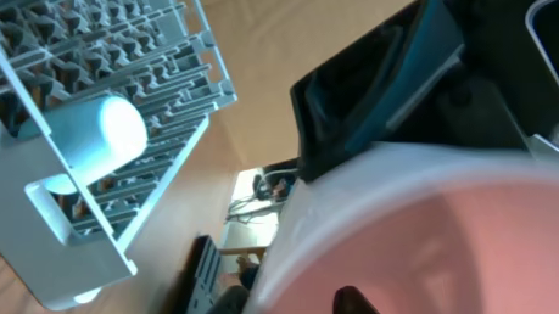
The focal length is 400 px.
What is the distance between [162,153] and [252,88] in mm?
397

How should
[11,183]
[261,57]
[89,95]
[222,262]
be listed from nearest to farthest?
[11,183]
[89,95]
[222,262]
[261,57]

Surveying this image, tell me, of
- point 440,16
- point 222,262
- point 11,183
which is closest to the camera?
point 440,16

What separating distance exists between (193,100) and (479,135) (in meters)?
0.578

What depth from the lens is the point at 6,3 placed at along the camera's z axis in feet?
1.300

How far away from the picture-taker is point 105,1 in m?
0.561

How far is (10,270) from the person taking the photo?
34.5 centimetres

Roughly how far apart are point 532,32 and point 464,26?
22 mm

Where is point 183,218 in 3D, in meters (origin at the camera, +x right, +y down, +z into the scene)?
(-0.161, 0.104, 0.667)

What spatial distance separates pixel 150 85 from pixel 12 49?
0.229 m

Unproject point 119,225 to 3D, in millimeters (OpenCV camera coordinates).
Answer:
(-185, 80, 461)

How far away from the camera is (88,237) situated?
0.337 metres

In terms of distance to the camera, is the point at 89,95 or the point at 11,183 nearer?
the point at 11,183

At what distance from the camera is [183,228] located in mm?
658

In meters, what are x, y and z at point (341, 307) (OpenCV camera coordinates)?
(0.013, 0.030, 0.079)

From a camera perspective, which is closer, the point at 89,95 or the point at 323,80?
the point at 323,80

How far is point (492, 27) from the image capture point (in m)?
0.142

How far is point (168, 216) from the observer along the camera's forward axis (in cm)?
62.1

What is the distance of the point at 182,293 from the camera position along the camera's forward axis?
59.5cm

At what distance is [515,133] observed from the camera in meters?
0.141

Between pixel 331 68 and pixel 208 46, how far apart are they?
62.8 centimetres

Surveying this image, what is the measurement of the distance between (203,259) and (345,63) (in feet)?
1.905
